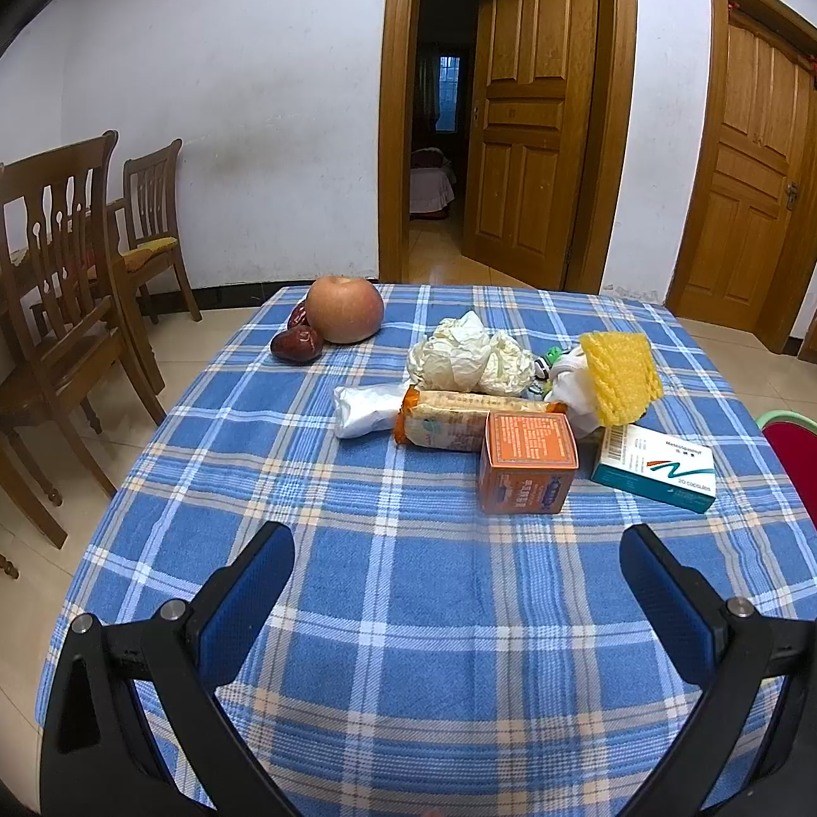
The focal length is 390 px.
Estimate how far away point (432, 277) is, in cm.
205.2
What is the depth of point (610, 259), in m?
1.522
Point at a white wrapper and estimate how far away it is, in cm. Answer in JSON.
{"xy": [371, 408], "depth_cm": 25.0}
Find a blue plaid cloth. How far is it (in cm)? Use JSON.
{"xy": [441, 655], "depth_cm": 15.8}
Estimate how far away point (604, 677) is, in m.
0.148
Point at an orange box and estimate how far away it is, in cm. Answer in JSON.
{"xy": [529, 450], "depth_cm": 20.7}
